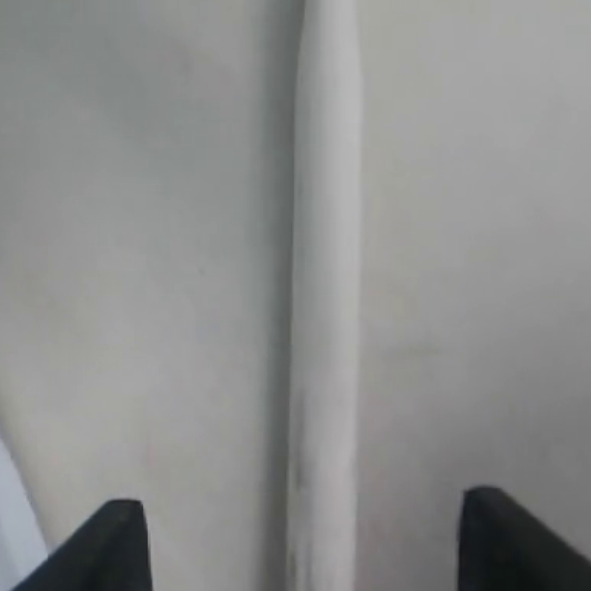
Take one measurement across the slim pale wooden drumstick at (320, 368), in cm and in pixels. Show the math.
Real size ≈ 1.6 cm
Opposite edges: (290, 368), (359, 370)
Apparent size = sqrt((359 - 290)^2 + (370 - 368)^2) = 69 px
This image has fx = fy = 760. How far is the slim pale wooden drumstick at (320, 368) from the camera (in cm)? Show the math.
Distance from the camera = focal length * real size / apparent size = 760 * 1.6 / 69 = 17.6 cm
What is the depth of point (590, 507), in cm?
17.6
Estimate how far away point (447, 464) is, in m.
0.175
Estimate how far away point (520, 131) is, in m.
0.182
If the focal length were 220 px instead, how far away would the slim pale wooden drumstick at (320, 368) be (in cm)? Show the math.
Distance from the camera = focal length * real size / apparent size = 220 * 1.6 / 69 = 5.1 cm
